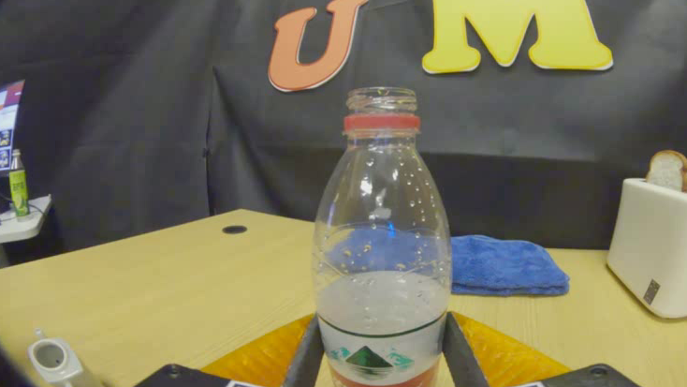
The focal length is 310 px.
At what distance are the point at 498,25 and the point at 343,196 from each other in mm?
548

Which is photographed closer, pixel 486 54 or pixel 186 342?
pixel 186 342

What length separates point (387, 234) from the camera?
0.325 feet

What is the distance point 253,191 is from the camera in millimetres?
889

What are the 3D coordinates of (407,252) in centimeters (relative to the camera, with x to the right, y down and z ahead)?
(2.2, 2.3, 9.9)

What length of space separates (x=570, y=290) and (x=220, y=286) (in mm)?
496

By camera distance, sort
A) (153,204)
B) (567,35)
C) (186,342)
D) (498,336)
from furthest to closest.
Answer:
(153,204), (567,35), (186,342), (498,336)

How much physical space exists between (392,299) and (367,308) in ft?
0.033

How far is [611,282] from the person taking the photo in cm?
29.1

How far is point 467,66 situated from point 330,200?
502 millimetres

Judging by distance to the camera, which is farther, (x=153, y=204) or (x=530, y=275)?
(x=153, y=204)

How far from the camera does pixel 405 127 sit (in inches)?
4.10

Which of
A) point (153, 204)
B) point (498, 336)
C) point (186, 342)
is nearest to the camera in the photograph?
point (498, 336)

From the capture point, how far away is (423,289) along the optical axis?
100 mm

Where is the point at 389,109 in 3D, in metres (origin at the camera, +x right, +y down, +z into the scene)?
(0.016, -0.034, 0.102)

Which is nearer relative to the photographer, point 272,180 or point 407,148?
point 407,148

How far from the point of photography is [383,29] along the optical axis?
570mm

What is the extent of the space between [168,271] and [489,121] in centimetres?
61.6

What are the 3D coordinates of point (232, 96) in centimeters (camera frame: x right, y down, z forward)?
(-38.1, -35.8, 90.7)

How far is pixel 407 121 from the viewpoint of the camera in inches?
4.07

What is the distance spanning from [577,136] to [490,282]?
0.996ft

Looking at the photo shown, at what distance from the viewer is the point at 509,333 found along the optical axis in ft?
0.828

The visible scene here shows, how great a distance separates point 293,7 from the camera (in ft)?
2.473
